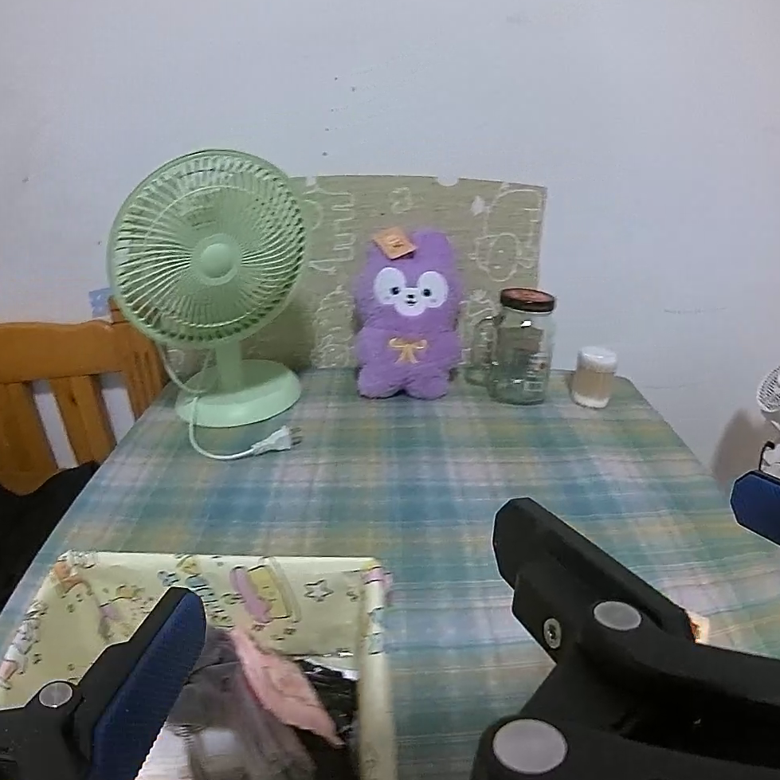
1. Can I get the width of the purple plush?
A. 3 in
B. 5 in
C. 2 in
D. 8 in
B
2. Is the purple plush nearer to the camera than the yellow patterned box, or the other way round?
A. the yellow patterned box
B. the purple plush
A
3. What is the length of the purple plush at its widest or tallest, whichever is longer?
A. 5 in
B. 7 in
B
